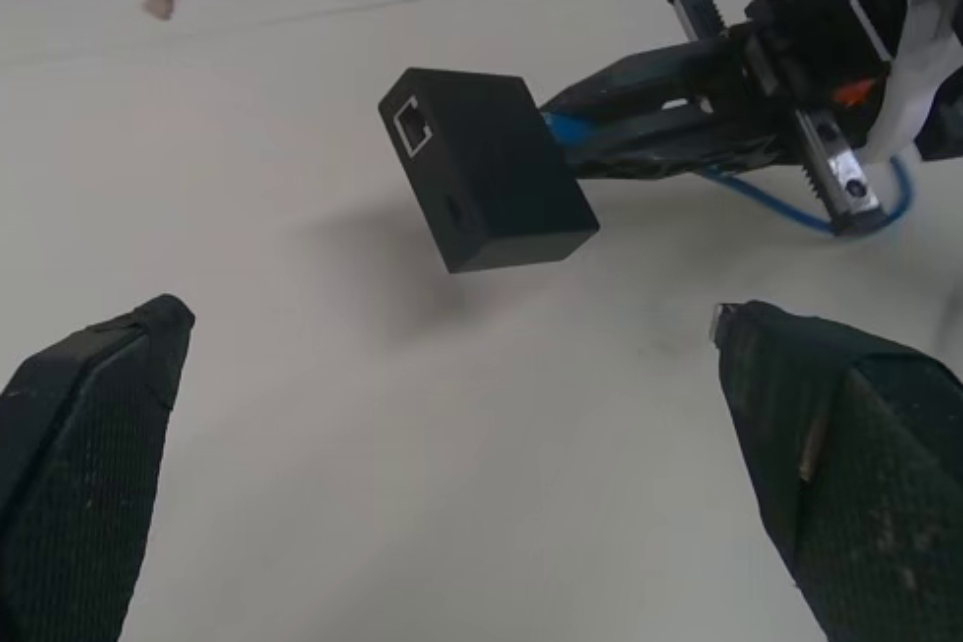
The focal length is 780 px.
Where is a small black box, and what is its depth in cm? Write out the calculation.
Position in the image: (487, 166)
Endpoints: (446, 72), (530, 263)
Span in pixels = sqrt((530 - 446)^2 + (263 - 72)^2) = 209 px
Actual span: about 5.8 cm
Depth = focal length * actual span / span in pixels = 780 * 5.8 / 209 = 21.6 cm
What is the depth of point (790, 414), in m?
0.082
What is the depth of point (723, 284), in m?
0.293
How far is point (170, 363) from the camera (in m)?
0.097
